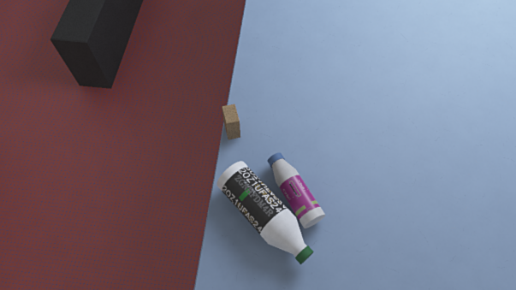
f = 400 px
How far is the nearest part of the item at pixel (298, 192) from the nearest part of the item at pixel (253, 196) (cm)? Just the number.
0.7
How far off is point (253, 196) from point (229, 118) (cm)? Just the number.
16.1
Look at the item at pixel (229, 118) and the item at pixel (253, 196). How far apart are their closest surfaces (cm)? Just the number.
7.4
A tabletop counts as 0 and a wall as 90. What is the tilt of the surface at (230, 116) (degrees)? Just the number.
1
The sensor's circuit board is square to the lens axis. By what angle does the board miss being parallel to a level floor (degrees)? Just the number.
28
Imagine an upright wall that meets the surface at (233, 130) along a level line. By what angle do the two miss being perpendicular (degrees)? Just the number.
90
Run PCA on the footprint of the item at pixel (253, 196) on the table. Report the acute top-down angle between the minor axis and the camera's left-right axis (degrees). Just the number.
42
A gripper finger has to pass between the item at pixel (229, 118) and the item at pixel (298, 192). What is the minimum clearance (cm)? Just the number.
8.1
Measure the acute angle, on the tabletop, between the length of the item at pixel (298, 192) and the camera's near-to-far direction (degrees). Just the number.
29
